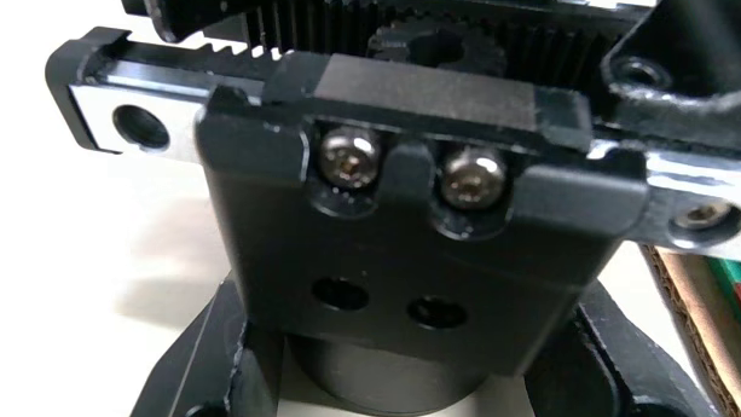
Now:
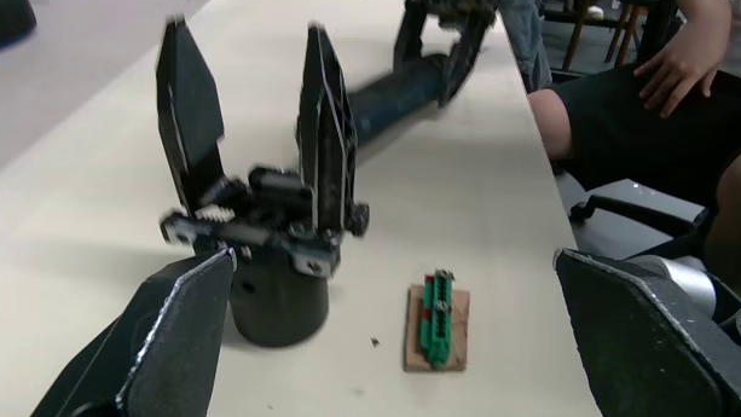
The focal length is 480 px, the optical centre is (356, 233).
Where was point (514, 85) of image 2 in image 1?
out of view
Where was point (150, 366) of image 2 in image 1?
on the gripper
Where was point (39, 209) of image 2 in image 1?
out of view
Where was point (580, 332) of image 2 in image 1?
on the gripper
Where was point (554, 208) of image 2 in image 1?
out of view
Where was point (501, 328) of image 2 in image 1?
out of view
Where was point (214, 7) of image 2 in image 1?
out of view
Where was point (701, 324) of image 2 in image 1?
on the gripper
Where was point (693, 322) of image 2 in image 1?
on the gripper
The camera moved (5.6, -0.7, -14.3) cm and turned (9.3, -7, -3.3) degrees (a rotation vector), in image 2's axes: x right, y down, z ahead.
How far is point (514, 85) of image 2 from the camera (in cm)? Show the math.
In image 1: out of view, so can't triangulate
Estimated depth ≈ 44.3 cm
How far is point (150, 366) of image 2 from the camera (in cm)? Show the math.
In image 1: it moves with the camera, so can't triangulate
Estimated depth ≈ 6.4 cm
